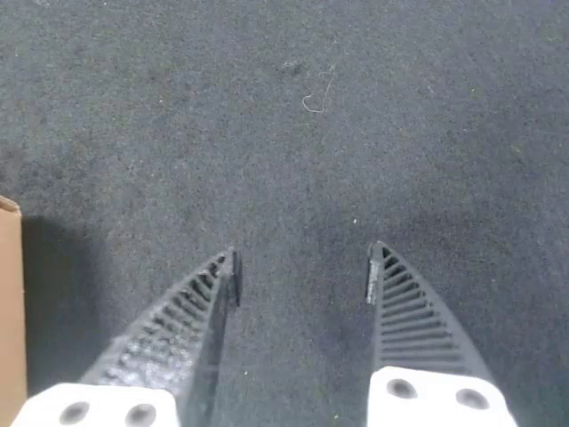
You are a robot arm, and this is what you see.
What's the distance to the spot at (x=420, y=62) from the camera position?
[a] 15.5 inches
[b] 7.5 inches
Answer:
[b]
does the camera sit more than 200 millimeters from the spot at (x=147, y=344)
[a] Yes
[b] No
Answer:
[b]
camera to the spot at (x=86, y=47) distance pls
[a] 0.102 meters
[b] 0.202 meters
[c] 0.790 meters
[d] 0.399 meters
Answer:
[b]
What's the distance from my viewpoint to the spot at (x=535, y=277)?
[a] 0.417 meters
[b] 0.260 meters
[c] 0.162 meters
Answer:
[c]
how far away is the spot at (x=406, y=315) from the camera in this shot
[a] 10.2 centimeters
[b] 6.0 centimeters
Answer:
[a]
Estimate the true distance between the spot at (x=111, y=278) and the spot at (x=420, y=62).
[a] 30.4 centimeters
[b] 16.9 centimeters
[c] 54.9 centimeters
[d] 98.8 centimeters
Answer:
[b]
